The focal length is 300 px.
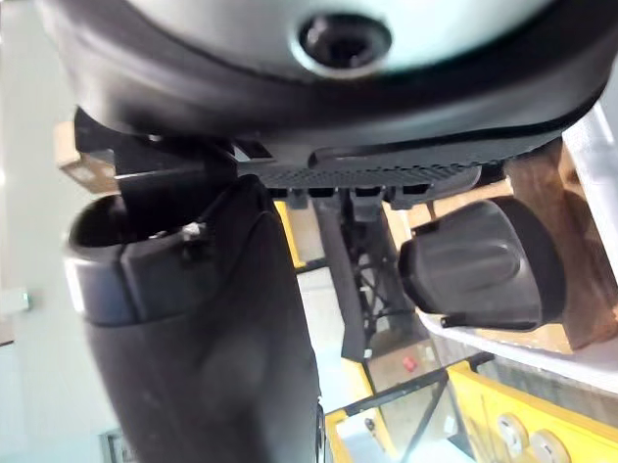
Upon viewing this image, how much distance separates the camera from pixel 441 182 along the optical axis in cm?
9.6

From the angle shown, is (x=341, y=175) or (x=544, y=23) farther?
(x=341, y=175)

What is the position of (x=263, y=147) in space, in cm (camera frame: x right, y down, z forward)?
(-1.0, -1.8, 6.5)

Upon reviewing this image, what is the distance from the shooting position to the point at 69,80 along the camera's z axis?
2.29 inches

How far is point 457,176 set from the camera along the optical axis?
108 mm

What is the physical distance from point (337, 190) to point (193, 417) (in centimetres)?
8.1

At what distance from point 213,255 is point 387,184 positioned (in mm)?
61

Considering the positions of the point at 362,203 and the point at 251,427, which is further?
the point at 362,203

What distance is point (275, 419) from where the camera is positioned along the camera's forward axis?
6.7 centimetres

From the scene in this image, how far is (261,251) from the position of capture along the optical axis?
2.62 inches

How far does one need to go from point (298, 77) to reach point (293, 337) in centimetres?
5.9

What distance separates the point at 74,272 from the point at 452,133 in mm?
73

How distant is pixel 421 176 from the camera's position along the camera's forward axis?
84mm

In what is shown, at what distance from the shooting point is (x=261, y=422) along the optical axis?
64 mm

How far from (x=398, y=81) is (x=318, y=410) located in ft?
0.322

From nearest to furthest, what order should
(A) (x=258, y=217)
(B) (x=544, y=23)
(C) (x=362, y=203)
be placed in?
(B) (x=544, y=23) < (A) (x=258, y=217) < (C) (x=362, y=203)

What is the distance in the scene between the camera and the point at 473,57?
1.96 inches

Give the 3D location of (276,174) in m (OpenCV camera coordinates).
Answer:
(-0.009, -0.016, 0.082)

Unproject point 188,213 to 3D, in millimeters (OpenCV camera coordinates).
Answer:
(-25, -4, 63)

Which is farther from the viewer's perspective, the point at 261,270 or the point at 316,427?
the point at 316,427

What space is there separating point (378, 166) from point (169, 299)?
56 mm

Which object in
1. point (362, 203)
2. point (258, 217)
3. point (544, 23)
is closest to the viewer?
point (544, 23)

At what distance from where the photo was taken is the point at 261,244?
6.7 cm
